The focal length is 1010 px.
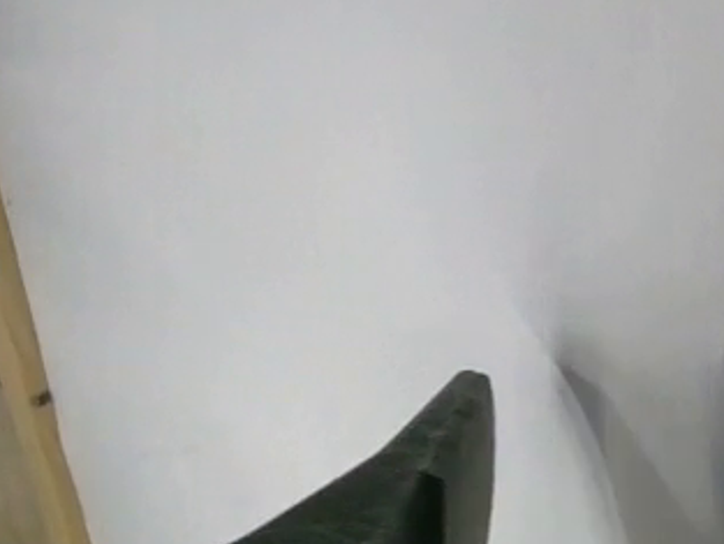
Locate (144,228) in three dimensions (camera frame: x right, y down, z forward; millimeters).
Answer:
(-54, -11, 278)

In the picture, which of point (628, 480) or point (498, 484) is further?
point (498, 484)

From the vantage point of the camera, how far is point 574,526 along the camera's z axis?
0.679 ft

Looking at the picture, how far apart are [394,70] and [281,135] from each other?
1.55 inches

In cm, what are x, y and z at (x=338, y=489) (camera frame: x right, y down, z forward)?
(-0.2, 2.1, 10.2)

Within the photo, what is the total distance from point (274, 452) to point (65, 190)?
91mm

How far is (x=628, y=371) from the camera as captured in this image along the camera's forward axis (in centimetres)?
18.1

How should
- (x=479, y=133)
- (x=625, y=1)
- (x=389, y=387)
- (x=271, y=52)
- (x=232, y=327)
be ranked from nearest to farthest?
(x=625, y=1), (x=479, y=133), (x=271, y=52), (x=389, y=387), (x=232, y=327)

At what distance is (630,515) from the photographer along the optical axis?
195 mm

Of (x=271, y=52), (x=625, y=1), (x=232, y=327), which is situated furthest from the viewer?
(x=232, y=327)

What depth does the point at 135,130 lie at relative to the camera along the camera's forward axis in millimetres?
261

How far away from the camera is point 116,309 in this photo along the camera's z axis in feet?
1.01

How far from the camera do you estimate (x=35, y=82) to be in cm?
28.1

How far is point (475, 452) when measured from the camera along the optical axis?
130 mm

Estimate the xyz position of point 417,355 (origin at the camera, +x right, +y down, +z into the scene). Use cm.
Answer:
(1.3, 1.8, 22.2)

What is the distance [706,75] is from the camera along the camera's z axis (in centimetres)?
14.6

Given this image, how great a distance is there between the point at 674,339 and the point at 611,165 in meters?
0.03

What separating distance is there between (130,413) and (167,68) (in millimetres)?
132

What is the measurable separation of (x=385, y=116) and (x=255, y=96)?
1.43 inches

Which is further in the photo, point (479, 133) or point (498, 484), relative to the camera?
point (498, 484)

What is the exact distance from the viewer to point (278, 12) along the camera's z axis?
207 millimetres

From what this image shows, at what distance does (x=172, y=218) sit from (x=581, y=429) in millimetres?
122

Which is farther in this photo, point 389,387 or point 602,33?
point 389,387
